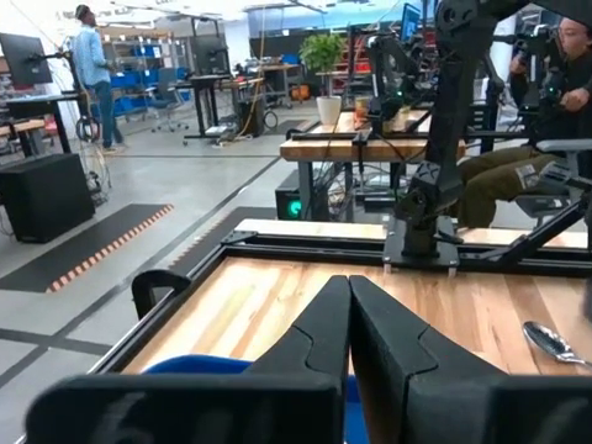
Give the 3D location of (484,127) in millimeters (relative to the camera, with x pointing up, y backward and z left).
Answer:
(481, -1986, -959)

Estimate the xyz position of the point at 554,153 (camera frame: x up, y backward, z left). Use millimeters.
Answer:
(315, -1770, -1189)

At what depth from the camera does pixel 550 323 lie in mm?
525

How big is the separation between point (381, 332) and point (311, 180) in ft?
6.105

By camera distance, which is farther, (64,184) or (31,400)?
(64,184)

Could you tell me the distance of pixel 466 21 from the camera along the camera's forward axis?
504 mm

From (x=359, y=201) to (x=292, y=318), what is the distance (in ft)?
7.356

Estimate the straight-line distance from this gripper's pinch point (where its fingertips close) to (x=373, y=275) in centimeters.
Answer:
59.2

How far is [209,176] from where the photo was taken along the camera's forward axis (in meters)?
4.308

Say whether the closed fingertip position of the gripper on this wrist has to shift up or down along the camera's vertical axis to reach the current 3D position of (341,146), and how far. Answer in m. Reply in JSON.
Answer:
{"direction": "up", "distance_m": 0.336}

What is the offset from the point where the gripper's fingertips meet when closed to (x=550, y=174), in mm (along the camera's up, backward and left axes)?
(80, -377, -306)

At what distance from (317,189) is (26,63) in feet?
10.171

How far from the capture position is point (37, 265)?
2719 millimetres

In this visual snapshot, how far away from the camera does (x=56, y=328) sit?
206.1cm

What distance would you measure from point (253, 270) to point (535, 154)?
1834 mm

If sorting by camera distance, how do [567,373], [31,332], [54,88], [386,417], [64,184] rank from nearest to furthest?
1. [386,417]
2. [567,373]
3. [31,332]
4. [64,184]
5. [54,88]

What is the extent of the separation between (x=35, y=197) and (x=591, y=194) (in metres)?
3.337

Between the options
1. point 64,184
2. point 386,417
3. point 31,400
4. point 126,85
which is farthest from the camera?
point 126,85

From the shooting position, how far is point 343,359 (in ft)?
0.204

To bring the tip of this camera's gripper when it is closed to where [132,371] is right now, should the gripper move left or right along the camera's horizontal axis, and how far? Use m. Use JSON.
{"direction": "left", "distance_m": 0.223}

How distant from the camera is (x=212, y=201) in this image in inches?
142.26

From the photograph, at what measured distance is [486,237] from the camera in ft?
2.520

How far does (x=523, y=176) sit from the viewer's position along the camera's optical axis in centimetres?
183.9

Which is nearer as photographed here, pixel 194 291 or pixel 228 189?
pixel 194 291

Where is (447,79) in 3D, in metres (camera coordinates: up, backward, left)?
(0.203, -0.558, -0.216)

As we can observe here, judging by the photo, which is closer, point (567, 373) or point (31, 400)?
point (567, 373)

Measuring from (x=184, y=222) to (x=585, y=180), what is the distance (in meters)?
3.033
